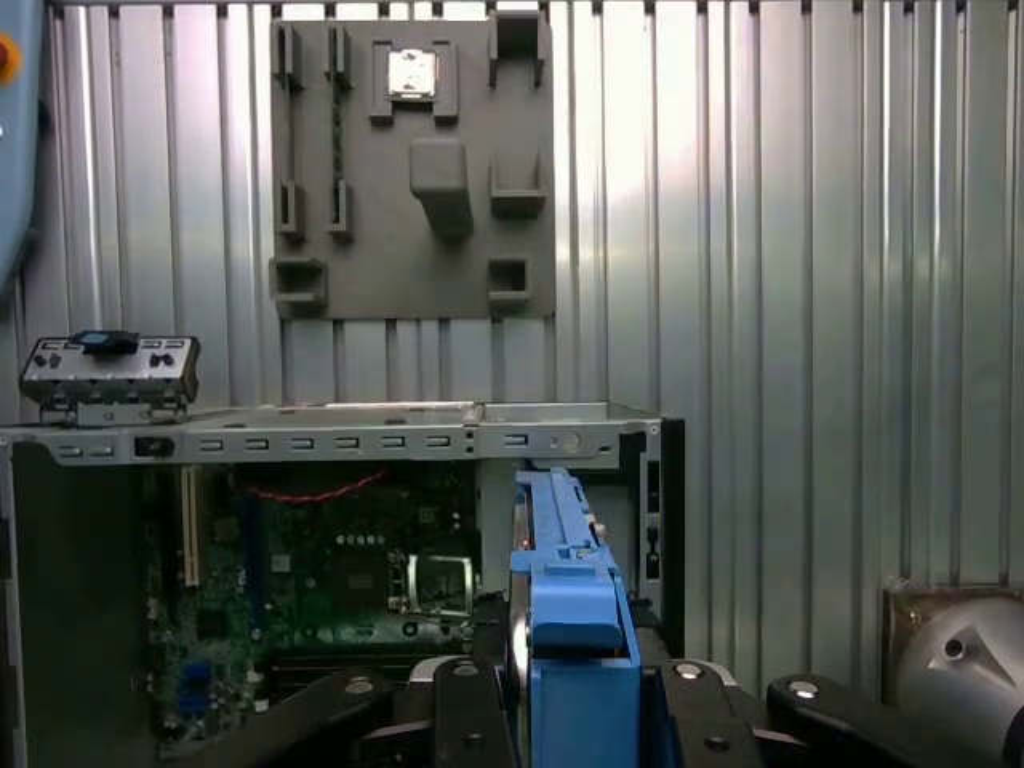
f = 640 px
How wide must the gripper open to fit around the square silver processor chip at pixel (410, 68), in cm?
3.3 centimetres
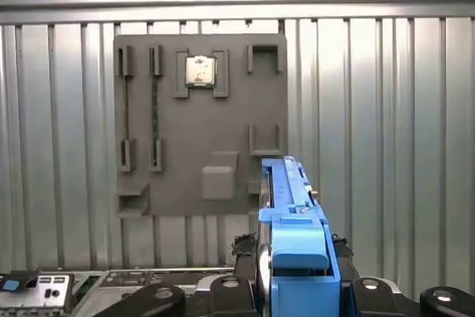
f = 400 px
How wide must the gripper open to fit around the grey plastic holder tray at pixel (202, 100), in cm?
20.0 centimetres
